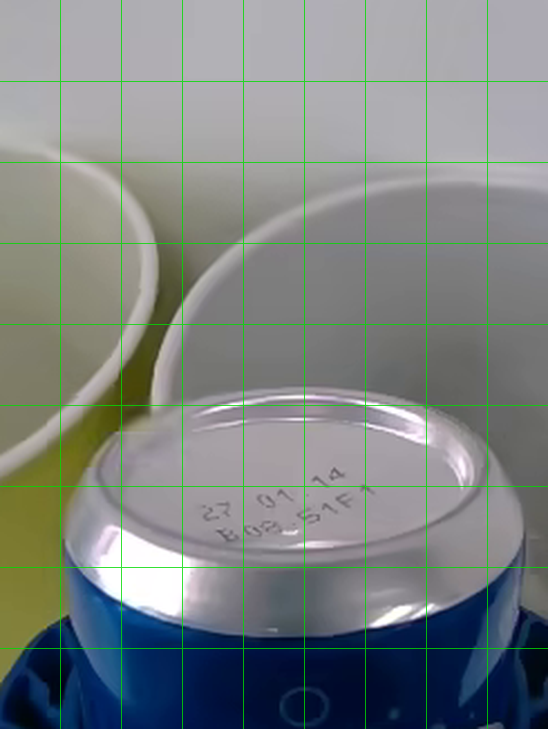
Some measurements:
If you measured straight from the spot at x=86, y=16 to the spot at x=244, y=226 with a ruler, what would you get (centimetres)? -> About 11.0 cm
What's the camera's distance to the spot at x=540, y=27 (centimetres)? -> About 29.4 cm
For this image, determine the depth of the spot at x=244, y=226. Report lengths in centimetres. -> About 39.1 cm
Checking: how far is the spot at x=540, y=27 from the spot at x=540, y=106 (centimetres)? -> About 3.1 cm
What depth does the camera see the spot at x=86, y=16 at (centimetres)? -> About 33.0 cm
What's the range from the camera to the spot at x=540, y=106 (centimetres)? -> About 31.7 cm
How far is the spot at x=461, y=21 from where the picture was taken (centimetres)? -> About 29.9 cm
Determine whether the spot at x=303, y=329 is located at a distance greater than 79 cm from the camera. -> No
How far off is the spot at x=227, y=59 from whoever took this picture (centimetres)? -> About 33.1 cm
